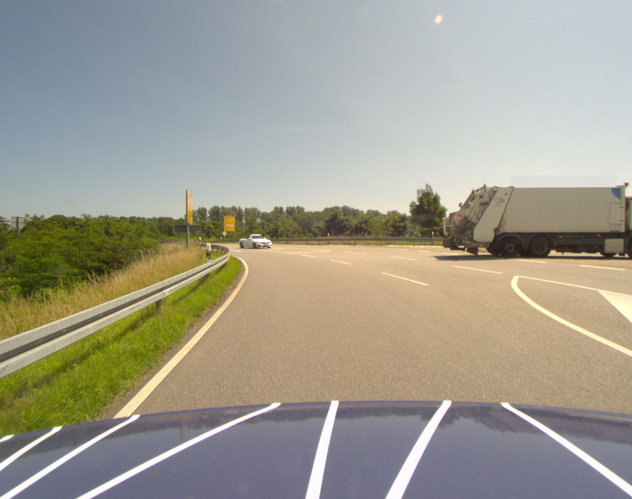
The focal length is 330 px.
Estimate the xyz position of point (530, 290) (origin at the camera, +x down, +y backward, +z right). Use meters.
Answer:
(1.03, -8.03, 5.36)

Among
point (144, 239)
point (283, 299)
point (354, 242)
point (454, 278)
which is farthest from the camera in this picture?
point (354, 242)

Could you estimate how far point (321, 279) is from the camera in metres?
11.8

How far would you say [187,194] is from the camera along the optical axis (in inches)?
765

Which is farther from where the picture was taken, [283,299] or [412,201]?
[412,201]

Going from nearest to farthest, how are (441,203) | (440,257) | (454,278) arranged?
(454,278)
(440,257)
(441,203)

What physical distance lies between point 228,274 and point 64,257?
14068 mm

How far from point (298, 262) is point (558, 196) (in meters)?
13.2

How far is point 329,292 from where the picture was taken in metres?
9.24

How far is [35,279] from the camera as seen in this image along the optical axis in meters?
18.7

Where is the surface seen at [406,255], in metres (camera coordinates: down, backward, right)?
(0.36, -20.16, 5.64)

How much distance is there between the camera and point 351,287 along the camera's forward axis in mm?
9903

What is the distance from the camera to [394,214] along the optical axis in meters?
55.0

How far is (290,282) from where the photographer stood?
11420 millimetres

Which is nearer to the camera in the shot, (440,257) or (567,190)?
(567,190)

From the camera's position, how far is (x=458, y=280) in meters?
10.1

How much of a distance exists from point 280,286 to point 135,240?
15535mm

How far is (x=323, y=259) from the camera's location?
2002cm

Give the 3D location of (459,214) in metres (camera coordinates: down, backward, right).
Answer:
(-1.72, -16.06, 7.16)

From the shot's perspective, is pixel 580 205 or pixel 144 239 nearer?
pixel 580 205

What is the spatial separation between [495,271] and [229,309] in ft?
30.5

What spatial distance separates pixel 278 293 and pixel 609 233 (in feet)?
50.5

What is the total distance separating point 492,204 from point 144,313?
50.3 ft
